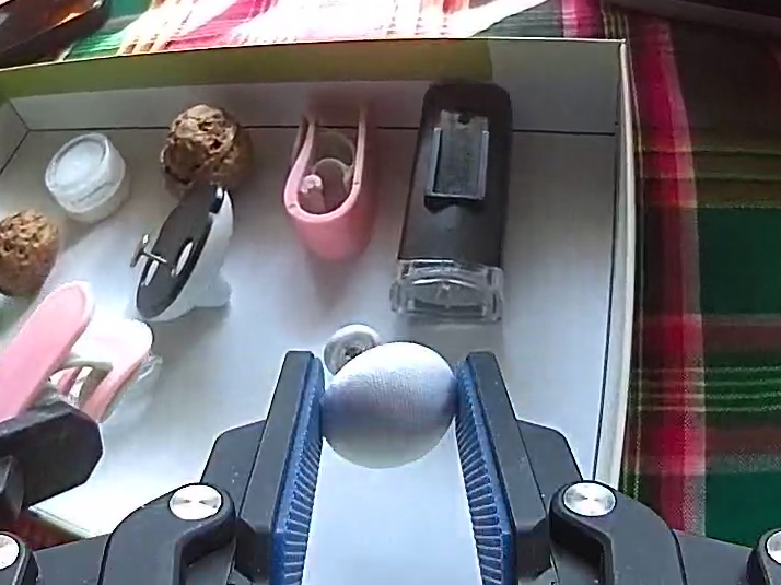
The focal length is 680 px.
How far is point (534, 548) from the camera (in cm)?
7.2
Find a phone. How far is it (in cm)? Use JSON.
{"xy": [61, 10], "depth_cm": 31.6}
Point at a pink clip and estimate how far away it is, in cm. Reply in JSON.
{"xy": [329, 192], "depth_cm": 18.7}
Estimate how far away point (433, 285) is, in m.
0.154
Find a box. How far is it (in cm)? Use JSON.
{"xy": [389, 548], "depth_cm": 13.3}
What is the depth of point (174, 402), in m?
0.168
